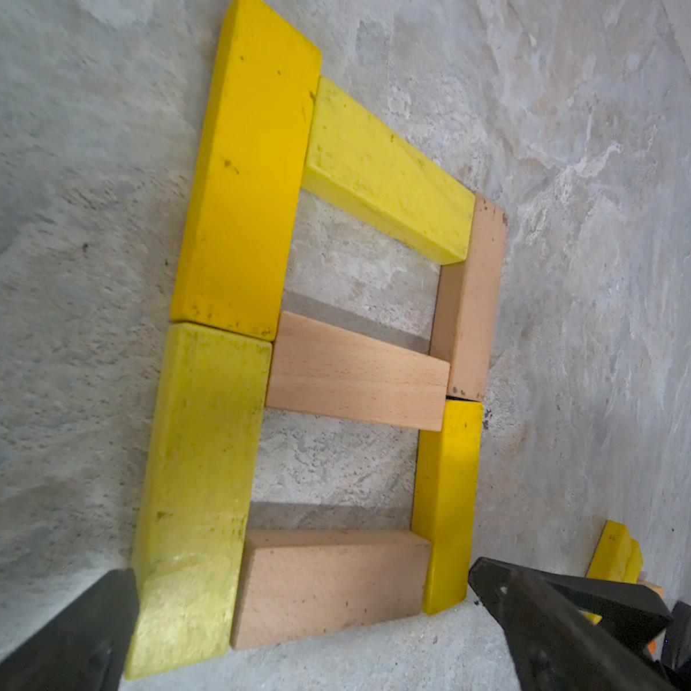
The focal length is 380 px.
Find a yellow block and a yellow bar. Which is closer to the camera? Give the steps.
Yellow block: pixel (367, 171), depth: about 13.6 cm
Yellow bar: pixel (190, 531), depth: about 10.6 cm
Depths: 10.6 < 13.6
Closer to the camera: yellow bar
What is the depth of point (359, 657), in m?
0.160
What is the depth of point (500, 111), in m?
0.202
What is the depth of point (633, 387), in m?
0.337
